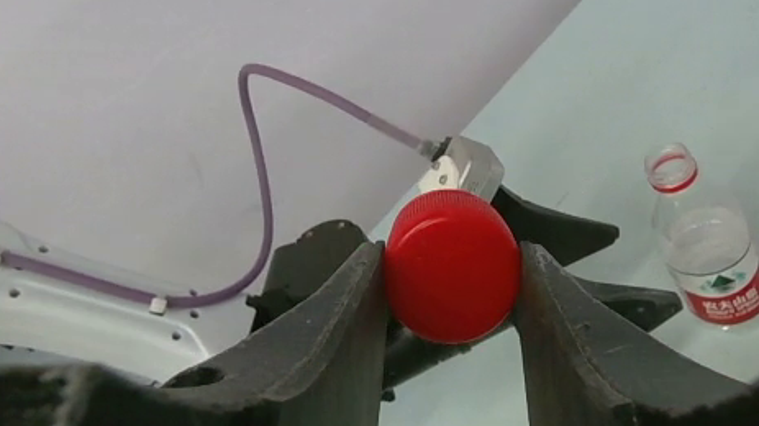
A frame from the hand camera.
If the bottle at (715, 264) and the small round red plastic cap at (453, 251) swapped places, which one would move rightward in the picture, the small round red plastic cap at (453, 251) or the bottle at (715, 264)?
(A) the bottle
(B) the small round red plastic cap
B

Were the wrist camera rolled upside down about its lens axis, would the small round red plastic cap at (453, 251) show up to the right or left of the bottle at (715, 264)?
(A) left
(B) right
B

